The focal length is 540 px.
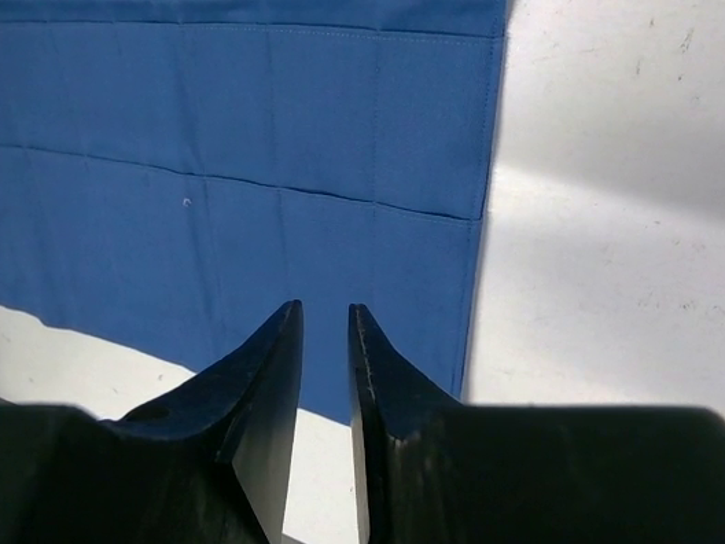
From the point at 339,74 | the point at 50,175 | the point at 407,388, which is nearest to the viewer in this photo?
the point at 407,388

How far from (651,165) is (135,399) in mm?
346

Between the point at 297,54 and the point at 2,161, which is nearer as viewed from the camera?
the point at 297,54

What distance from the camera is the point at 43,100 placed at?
0.27 meters

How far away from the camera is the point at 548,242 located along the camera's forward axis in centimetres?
20.1

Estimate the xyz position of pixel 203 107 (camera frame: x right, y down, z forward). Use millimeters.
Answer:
(-70, -72, 232)

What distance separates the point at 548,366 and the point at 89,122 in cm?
24.6

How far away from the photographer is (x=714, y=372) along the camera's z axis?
20.0 centimetres

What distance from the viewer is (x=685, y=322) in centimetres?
19.6

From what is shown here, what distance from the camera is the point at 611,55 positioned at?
0.16 m

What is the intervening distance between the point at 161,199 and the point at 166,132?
38 mm

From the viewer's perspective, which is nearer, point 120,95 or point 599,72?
point 599,72

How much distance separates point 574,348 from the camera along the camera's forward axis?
21.8cm

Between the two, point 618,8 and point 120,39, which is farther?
point 120,39

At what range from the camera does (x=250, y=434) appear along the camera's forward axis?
0.234 ft

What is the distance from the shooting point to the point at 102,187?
282mm

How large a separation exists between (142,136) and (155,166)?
16mm

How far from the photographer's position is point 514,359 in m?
0.23

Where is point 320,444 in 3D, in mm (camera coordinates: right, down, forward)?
(-24, 99, 314)

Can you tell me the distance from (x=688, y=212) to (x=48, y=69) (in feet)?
0.94

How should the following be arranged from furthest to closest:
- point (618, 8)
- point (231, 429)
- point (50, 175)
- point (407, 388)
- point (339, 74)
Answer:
1. point (50, 175)
2. point (339, 74)
3. point (618, 8)
4. point (407, 388)
5. point (231, 429)

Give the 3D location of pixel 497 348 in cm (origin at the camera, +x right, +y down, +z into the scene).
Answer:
(5.7, 3.2, 23.3)

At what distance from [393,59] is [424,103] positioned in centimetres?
1.9
